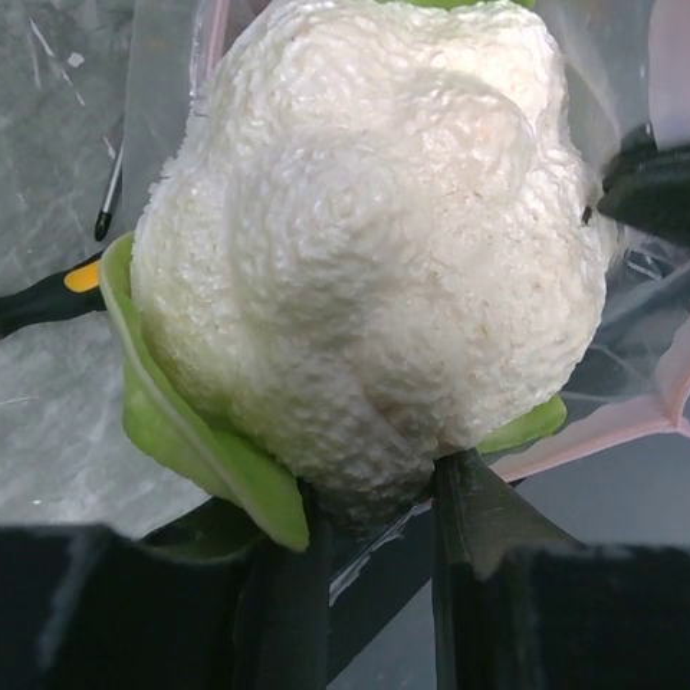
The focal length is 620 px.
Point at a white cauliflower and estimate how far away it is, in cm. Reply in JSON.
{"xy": [370, 265], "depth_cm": 8.8}
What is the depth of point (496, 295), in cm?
9.6
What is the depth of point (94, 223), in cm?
31.0
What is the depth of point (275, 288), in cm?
8.8
